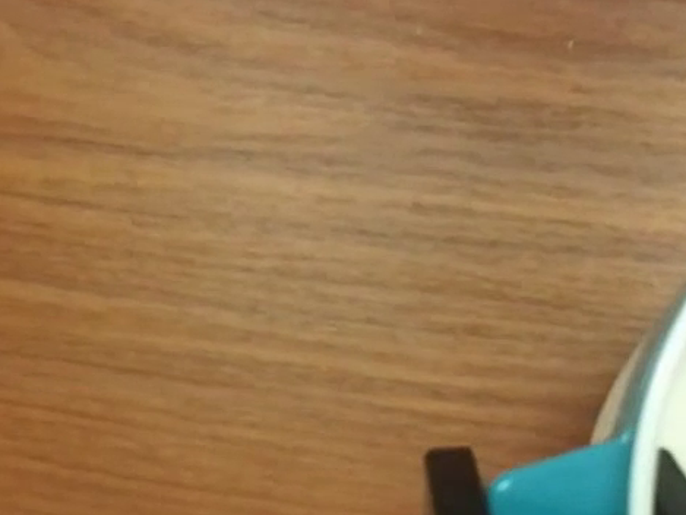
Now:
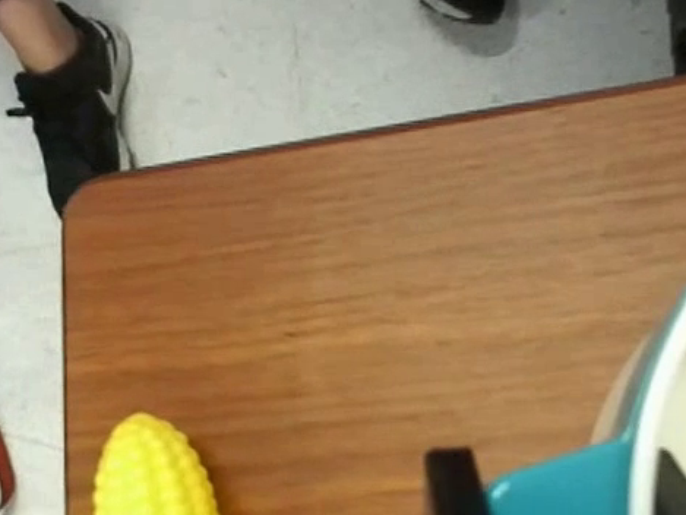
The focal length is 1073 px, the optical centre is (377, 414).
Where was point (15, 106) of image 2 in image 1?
out of view
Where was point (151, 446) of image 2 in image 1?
out of view
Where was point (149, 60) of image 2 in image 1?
out of view
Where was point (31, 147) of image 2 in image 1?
out of view
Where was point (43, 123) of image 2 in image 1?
out of view
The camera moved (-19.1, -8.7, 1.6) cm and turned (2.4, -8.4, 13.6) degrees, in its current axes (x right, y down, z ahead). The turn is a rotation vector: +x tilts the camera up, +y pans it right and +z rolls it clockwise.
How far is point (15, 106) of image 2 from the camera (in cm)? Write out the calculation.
Match in image 1: out of view, so can't triangulate
Depth by eye ≈ 120.6 cm
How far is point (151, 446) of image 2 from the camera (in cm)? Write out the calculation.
Match in image 1: out of view, so can't triangulate
Depth by eye ≈ 28.1 cm
